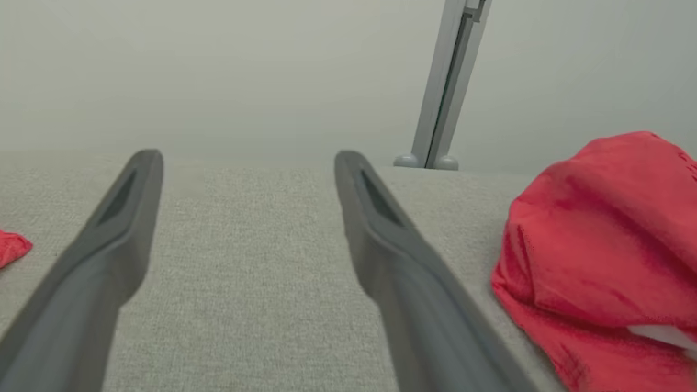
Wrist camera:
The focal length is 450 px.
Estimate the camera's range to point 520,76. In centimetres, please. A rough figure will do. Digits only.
75

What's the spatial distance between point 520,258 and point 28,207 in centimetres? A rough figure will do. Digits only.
36

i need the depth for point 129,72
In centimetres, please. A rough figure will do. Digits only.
65

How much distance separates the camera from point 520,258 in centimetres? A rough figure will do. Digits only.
31

